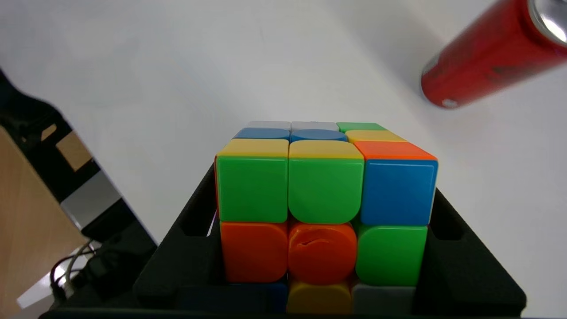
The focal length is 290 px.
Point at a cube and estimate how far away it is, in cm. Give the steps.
Location: (250, 198)
Opposite edges: (217, 180), (287, 181)
Apparent size = √((287 − 217)² + (181 − 180)²) = 70 px
Real size ≈ 1.9 cm
Depth = focal length × real size ÷ apparent size = 290 × 1.9 ÷ 70 = 7.9 cm
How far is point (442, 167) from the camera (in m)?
0.329
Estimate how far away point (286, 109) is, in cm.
32.5
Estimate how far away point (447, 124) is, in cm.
33.4
